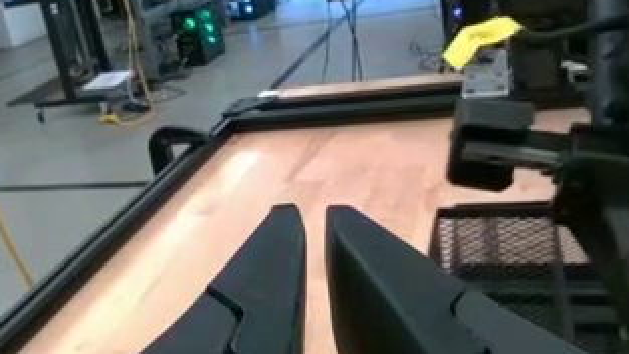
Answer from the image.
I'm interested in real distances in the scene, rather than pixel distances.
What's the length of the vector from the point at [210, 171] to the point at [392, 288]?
approximately 66 centimeters
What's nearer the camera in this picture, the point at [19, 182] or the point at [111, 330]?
the point at [111, 330]
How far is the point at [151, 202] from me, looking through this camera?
approximately 65 centimeters
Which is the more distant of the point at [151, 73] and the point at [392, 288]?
the point at [151, 73]
